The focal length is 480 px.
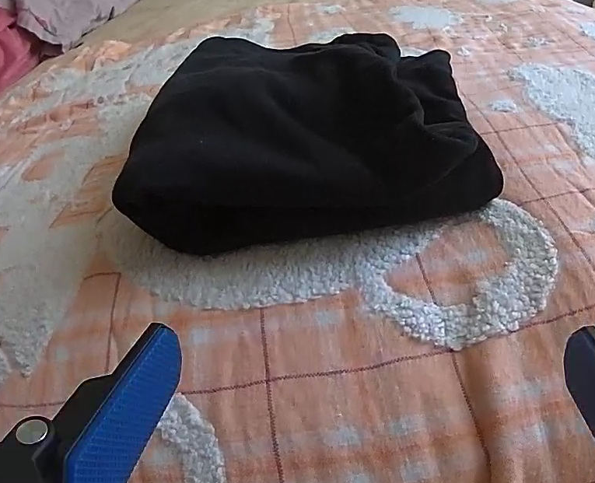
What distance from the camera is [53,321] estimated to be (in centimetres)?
24.2

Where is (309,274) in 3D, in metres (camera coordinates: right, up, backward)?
(0.006, -0.017, -0.238)

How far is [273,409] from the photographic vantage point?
0.629 ft

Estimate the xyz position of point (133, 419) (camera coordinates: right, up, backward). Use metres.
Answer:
(-0.035, -0.038, -0.092)

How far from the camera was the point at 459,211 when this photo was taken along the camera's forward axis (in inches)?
9.66

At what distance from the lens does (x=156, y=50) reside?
0.649 metres

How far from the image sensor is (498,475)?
158mm

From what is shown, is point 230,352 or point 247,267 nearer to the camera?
point 230,352

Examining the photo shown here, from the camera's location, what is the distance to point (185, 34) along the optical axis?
2.272 ft

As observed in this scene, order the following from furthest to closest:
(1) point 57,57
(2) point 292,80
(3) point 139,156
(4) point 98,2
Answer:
(4) point 98,2, (1) point 57,57, (2) point 292,80, (3) point 139,156

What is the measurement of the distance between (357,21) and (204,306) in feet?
1.686

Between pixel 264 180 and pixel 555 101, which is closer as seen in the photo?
pixel 264 180

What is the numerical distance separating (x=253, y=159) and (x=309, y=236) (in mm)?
52

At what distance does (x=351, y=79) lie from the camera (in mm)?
259

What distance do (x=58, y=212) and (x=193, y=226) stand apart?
0.153 meters

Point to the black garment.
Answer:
(299, 148)

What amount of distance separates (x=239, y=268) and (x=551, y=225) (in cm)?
16.4

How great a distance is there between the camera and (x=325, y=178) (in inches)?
8.79
